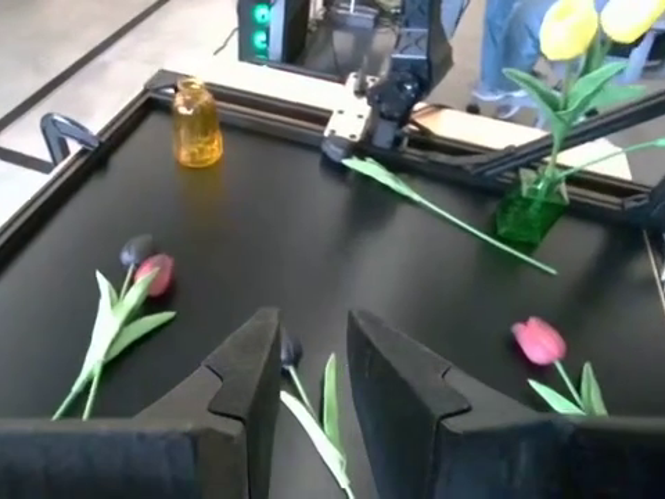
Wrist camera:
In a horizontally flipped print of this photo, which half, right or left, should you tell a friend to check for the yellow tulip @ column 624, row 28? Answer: Left.
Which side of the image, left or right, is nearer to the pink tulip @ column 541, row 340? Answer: Right.
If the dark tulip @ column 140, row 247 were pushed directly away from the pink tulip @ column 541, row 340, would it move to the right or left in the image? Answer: Left.
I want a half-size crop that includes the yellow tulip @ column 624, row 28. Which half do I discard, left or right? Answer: Left.
